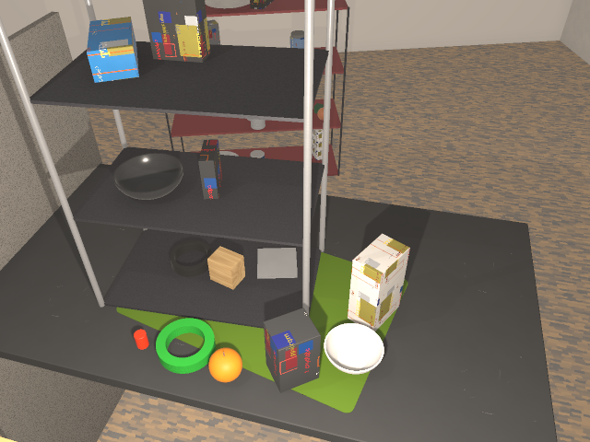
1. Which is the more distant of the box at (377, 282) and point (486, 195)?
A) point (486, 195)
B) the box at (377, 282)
A
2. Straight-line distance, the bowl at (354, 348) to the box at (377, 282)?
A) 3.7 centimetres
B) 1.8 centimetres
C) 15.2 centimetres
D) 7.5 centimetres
C
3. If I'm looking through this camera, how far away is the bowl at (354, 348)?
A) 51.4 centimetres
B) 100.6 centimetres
B
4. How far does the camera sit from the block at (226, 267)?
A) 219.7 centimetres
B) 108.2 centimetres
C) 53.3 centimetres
B
